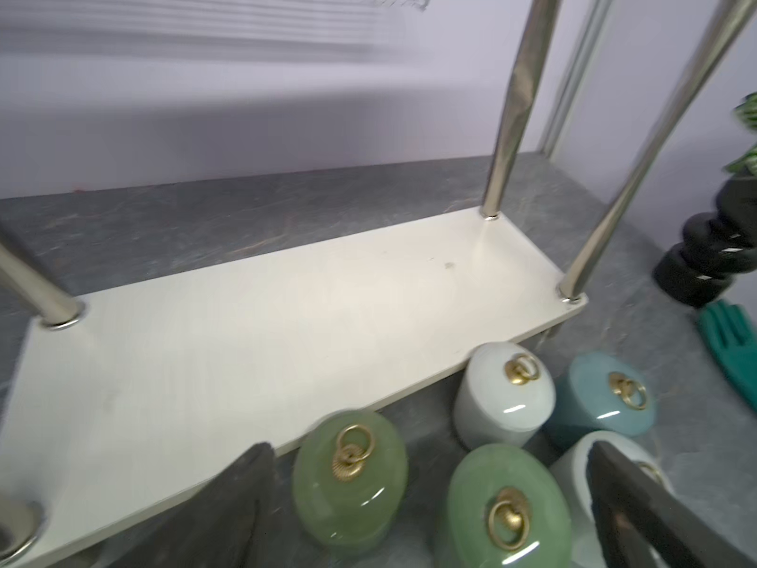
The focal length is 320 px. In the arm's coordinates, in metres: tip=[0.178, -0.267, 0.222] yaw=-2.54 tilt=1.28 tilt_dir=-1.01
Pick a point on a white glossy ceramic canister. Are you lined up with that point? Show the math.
White glossy ceramic canister: at (506, 395)
Spot straight below the gripper: (387, 551)
Error right in the image ~ 0.085 m
Error up in the image ~ 0.090 m
Image right, in the arm's axes = (cos(yaw), sin(yaw)) = (cos(-2.54), sin(-2.54)) = (-0.824, -0.566)
Image up, in the arm's axes = (-sin(yaw), cos(yaw)) = (0.566, -0.824)
Move = error right * image right + error up * image up = 0.085 * (-0.824, -0.566) + 0.090 * (0.566, -0.824) = (-0.019, -0.122) m
Target = tip + move = (0.178, -0.267) + (-0.019, -0.122) = (0.159, -0.389) m
Length of the move = sqrt((-0.019)**2 + (-0.122)**2) = 0.123 m
Lined up (within 0.02 m)? 0.123 >= 0.02, so no
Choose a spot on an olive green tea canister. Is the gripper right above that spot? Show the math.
Olive green tea canister: at (351, 460)
Spot straight below the gripper: (387, 551)
Error right in the image ~ -0.028 m
Error up in the image ~ 0.040 m
Image right, in the arm's axes = (cos(yaw), sin(yaw)) = (cos(-2.54), sin(-2.54)) = (-0.824, -0.566)
Image up, in the arm's axes = (-sin(yaw), cos(yaw)) = (0.566, -0.824)
Move = error right * image right + error up * image up = -0.028 * (-0.824, -0.566) + 0.040 * (0.566, -0.824) = (0.046, -0.017) m
Target = tip + move = (0.178, -0.267) + (0.046, -0.017) = (0.224, -0.284) m
Length of the move = sqrt(0.046**2 + (-0.017)**2) = 0.049 m
Lined up (within 0.02 m)? 0.049 >= 0.02, so no
